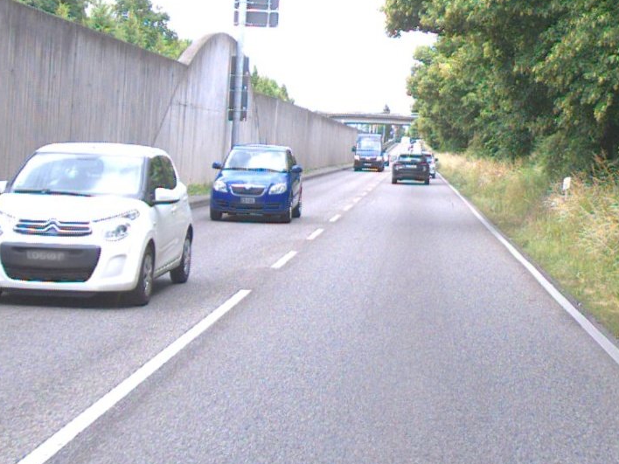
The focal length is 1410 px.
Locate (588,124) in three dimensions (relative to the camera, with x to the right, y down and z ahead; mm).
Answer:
(5637, -2049, 28105)

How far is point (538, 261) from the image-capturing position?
21036mm

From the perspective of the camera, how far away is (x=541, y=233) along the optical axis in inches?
1030

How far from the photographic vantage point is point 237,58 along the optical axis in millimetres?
47428

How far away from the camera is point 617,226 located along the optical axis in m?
19.3

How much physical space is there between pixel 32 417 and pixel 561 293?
9.25 metres

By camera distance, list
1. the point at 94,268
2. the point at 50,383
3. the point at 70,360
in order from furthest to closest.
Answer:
the point at 94,268
the point at 70,360
the point at 50,383

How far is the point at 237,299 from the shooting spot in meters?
14.7

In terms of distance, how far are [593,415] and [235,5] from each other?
129ft

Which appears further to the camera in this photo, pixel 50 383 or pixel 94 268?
pixel 94 268

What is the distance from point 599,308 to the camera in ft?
48.0

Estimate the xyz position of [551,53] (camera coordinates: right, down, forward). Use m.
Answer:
(5.02, -3.52, 28.90)

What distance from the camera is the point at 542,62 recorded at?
28654 mm

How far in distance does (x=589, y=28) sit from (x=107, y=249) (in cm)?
1634

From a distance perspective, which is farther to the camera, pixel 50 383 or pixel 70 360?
pixel 70 360

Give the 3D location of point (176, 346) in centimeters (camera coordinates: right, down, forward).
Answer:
(-101, 82, 1099)

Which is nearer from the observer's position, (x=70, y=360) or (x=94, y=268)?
(x=70, y=360)

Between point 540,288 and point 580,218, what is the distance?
569 centimetres

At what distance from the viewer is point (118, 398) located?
344 inches

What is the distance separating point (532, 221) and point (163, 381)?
22304 millimetres

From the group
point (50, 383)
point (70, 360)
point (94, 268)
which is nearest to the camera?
point (50, 383)

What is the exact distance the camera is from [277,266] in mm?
19182

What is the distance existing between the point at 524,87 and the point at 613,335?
2021cm
